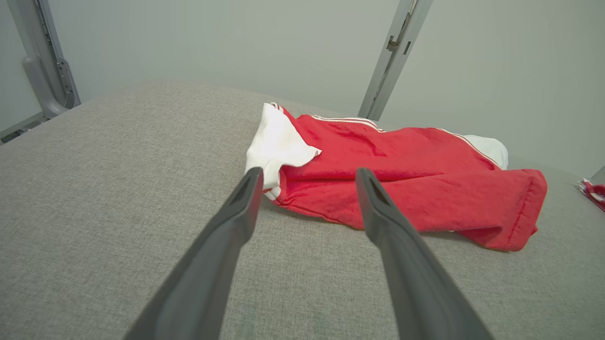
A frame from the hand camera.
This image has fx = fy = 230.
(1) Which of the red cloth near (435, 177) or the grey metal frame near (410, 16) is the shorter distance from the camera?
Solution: red cloth
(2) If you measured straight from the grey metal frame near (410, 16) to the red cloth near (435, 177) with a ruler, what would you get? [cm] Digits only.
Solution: 56.9
